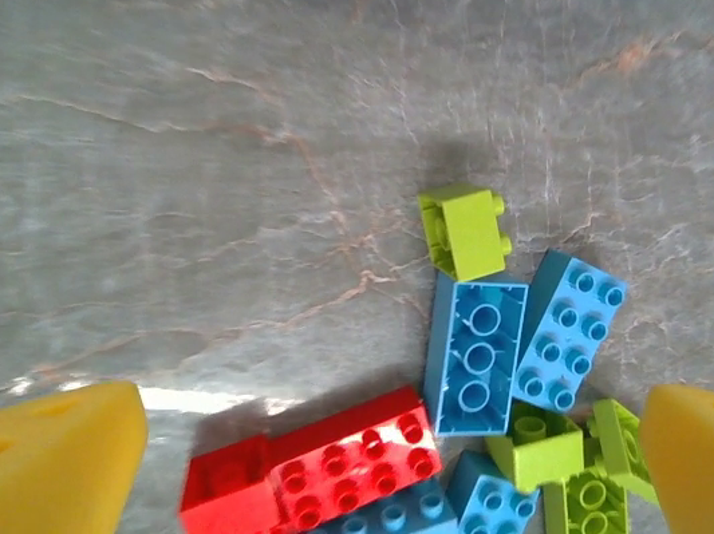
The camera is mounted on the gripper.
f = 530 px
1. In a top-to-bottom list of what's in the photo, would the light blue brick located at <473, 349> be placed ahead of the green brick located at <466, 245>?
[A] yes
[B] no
[B]
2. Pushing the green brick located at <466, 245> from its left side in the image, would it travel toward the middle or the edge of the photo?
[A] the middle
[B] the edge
[B]
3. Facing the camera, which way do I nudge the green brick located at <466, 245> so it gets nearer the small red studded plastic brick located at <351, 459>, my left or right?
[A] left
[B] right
[B]
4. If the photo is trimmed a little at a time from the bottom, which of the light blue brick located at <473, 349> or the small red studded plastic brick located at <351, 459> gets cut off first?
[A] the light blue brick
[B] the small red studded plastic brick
[B]
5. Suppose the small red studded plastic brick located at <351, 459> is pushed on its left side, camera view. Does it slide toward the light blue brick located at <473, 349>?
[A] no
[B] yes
[B]
